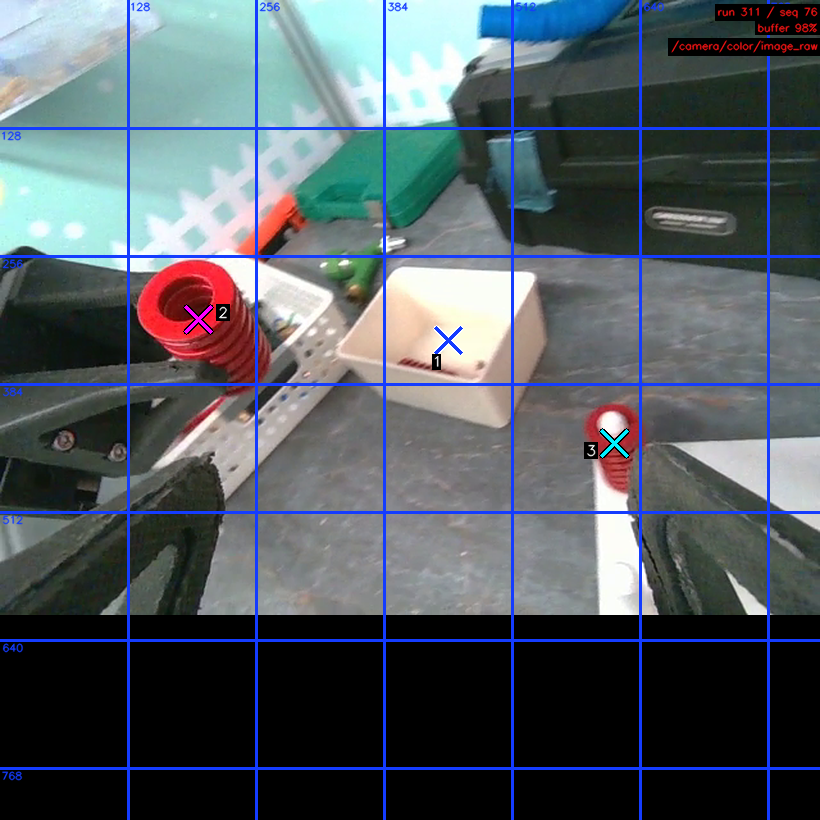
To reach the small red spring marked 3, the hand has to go right.
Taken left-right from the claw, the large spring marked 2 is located 64 millimetres to the left.
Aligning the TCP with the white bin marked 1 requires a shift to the right.
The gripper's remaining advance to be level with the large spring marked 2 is 60 millimetres.
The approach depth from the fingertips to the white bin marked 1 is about 333 millimetres.
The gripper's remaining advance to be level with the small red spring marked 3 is 135 millimetres.
